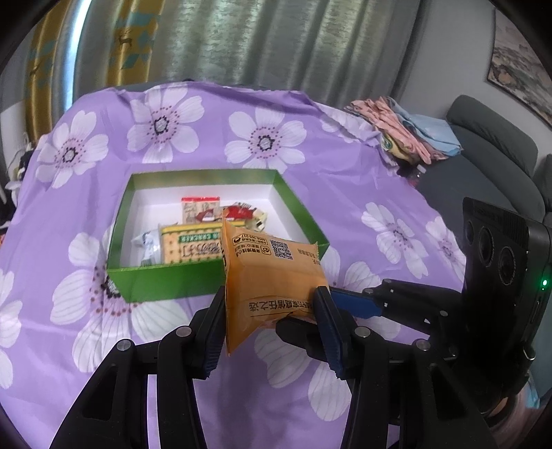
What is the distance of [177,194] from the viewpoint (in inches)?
13.77

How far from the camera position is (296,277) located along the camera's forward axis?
0.387 ft

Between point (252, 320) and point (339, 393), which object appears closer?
point (252, 320)

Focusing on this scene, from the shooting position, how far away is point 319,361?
0.216 metres

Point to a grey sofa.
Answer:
[489, 148]

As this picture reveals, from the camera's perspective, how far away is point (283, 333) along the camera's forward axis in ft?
0.365

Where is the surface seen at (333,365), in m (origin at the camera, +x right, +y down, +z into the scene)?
(0.024, 0.052, 0.072)

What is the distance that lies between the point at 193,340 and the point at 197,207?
0.303 m

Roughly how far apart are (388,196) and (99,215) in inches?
31.54

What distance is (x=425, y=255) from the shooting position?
45.1 cm

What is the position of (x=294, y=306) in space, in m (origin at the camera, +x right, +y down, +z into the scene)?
(0.011, 0.037, 0.108)

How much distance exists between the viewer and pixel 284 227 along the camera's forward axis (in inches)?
15.07

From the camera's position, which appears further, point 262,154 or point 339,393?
point 262,154

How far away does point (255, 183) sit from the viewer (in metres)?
0.399

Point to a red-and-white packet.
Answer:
(199, 207)

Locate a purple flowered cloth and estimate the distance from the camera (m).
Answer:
[379,193], 0.643 m

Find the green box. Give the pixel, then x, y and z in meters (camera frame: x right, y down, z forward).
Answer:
[166,282], at (-0.118, 0.050, 0.207)

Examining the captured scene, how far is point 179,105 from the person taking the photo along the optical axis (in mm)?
442

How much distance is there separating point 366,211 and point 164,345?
52.0cm

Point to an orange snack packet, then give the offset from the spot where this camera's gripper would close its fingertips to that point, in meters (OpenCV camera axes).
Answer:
(273, 276), offset (0.000, -0.014, -0.021)

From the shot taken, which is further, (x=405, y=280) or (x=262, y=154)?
(x=262, y=154)

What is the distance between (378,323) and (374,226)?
0.834 ft

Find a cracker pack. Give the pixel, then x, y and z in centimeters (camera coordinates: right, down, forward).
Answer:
(193, 245), at (-8.8, 1.1, 22.2)
